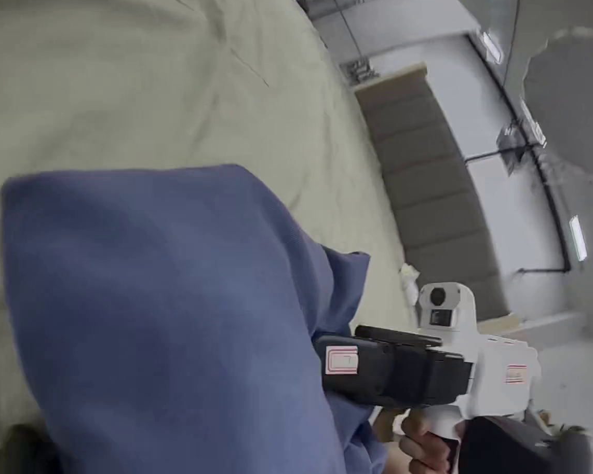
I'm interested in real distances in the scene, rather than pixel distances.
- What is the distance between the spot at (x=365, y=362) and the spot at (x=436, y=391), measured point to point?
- 5.1 cm
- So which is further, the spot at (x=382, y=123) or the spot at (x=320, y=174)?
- the spot at (x=382, y=123)
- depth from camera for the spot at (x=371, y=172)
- 81.8 cm
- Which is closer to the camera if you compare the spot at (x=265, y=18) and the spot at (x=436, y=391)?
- the spot at (x=436, y=391)
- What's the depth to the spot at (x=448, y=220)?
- 99.7 cm
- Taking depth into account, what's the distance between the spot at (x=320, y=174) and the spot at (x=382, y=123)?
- 101.7 cm
